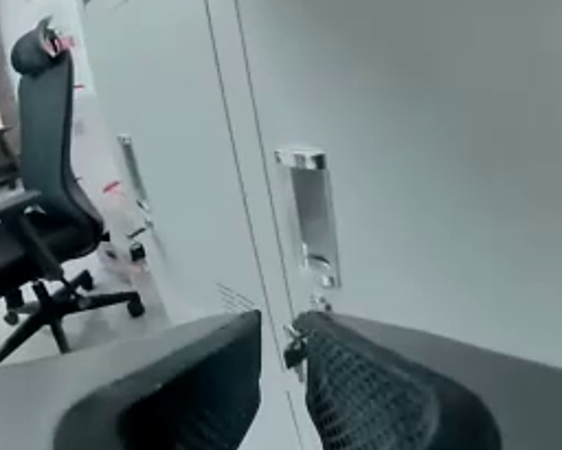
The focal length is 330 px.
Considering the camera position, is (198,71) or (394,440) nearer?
(394,440)

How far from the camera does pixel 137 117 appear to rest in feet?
1.151

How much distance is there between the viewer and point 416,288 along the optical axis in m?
0.204

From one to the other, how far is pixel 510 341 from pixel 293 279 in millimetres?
169

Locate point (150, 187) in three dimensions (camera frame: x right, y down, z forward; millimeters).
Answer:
(-167, -44, 405)

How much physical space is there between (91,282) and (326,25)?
5.400ft

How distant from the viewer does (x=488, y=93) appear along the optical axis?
0.125 meters

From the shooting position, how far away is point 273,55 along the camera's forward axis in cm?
19.0

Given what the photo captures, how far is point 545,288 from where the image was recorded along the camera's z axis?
0.148 meters

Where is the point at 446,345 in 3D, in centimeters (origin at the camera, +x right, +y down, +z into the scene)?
(4.6, 3.5, 8.8)

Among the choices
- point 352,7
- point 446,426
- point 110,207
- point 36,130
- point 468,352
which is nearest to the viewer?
point 446,426

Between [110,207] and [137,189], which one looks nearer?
[137,189]

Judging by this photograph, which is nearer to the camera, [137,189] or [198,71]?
[198,71]

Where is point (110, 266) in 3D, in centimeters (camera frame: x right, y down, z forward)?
(-79.8, 21.6, 148.8)

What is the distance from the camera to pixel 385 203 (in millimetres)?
190

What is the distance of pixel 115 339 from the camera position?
1196mm

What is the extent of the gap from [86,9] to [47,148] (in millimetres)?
830

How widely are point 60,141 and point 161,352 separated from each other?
1.109 meters

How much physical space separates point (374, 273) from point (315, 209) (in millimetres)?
59

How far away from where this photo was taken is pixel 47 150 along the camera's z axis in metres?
0.966

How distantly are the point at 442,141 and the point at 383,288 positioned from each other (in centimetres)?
11.1

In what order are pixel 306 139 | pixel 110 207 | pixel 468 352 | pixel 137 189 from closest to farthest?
pixel 468 352
pixel 306 139
pixel 137 189
pixel 110 207

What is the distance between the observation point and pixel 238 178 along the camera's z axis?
0.894ft
